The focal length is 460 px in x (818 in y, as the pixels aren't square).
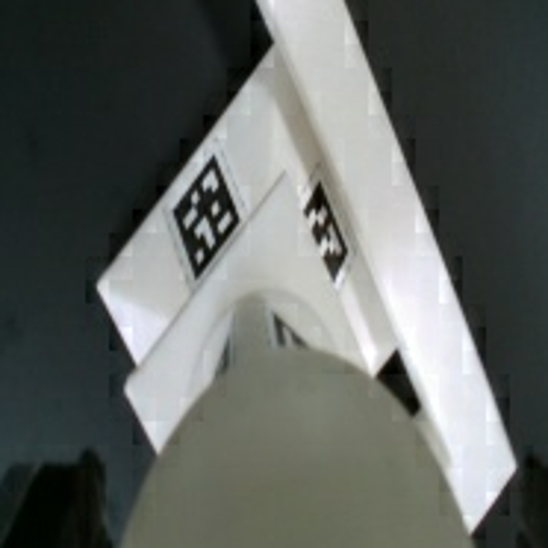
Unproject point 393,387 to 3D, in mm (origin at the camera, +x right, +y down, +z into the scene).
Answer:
(52, 28, 203)

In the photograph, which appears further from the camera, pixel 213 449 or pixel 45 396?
pixel 45 396

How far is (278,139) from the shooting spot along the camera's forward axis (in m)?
0.170

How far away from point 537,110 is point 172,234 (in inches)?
6.02

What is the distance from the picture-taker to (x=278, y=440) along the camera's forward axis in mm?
64

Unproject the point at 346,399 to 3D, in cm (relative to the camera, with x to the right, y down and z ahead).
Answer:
(1.0, 1.0, 6.7)

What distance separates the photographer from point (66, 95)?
0.579ft

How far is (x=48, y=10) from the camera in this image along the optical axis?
17.2cm

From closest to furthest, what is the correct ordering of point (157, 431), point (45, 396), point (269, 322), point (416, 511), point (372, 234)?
point (416, 511) < point (269, 322) < point (157, 431) < point (372, 234) < point (45, 396)

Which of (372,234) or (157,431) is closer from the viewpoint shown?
(157,431)

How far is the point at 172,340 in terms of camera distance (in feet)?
0.424

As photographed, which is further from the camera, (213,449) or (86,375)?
(86,375)

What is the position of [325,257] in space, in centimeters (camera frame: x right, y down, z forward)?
(2.0, -0.4, 17.9)

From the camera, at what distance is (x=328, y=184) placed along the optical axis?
180 millimetres

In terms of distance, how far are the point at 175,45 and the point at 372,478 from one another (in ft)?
0.466

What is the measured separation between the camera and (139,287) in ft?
0.573

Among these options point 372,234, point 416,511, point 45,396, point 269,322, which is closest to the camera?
point 416,511

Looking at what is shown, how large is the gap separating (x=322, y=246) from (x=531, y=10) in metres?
0.103

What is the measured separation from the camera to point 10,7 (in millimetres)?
171

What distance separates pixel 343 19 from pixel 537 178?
0.104 metres

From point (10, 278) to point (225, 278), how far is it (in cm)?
10.5

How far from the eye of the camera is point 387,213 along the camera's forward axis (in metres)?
0.161

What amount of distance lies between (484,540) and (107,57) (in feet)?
0.663
